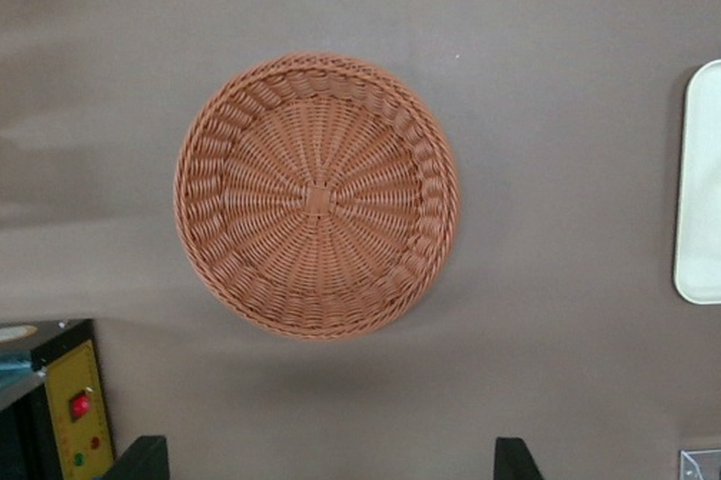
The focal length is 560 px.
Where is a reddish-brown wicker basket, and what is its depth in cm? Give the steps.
Position in the image: (318, 190)
Edges: (316, 53), (316, 339)
Size in pixels = 339 - 53 = 286 px
Physical size ~ 29.1 cm
Depth = focal length * physical size / size in pixels = 560 * 29.1 / 286 = 57.0 cm
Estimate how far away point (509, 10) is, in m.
0.578
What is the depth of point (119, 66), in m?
0.597
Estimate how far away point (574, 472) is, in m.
0.681
